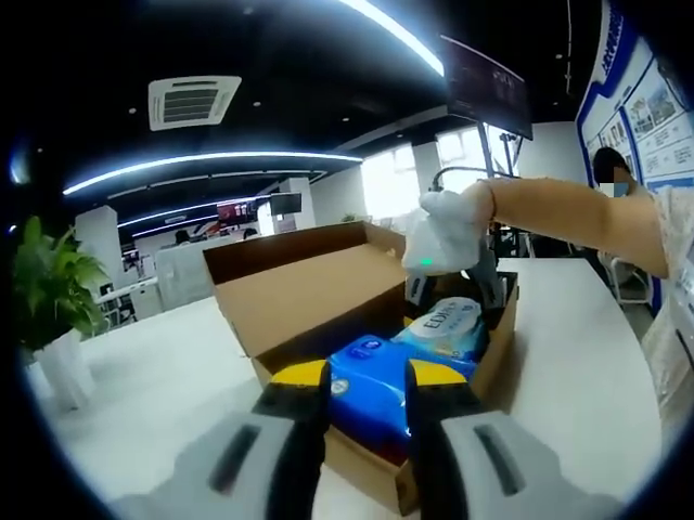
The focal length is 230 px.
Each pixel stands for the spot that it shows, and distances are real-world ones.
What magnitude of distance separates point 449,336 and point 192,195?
6.43 meters

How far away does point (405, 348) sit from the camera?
0.21 metres

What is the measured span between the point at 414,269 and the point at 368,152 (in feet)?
18.08

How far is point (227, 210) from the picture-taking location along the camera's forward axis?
2875 millimetres

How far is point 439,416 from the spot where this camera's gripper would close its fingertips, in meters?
0.07

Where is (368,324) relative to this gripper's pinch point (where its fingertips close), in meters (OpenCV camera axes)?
(0.009, 0.022, 0.145)

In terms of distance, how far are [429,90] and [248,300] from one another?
12.508ft

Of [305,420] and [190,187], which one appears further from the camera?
[190,187]

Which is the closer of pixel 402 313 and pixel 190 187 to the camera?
pixel 402 313

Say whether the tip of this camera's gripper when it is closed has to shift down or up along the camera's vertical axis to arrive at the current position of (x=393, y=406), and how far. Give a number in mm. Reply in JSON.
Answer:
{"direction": "down", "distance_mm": 50}

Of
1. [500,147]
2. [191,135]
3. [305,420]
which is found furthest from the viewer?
[500,147]

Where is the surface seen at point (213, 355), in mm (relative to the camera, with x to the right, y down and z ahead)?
(-277, 170, 331)

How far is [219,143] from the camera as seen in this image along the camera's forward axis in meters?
2.75

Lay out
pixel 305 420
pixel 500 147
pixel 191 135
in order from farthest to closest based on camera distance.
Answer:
pixel 500 147 > pixel 191 135 > pixel 305 420

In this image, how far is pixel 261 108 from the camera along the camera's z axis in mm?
2317

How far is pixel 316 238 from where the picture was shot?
38.2cm

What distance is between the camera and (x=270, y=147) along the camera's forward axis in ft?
12.12

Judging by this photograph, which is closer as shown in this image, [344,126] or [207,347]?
[207,347]

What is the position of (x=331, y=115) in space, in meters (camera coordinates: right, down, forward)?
(-0.512, -2.391, 3.100)

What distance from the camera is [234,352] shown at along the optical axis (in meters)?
0.34

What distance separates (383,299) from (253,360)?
175 mm

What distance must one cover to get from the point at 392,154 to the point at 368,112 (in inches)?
66.11

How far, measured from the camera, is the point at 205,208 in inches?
189.68

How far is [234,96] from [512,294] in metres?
3.02

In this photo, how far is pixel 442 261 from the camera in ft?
0.62

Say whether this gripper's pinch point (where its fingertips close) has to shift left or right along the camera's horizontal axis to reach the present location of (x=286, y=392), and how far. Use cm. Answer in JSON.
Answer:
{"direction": "left", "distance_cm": 3.0}

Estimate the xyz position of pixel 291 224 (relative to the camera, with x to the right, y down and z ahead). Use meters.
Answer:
(-1.250, -0.682, 3.807)
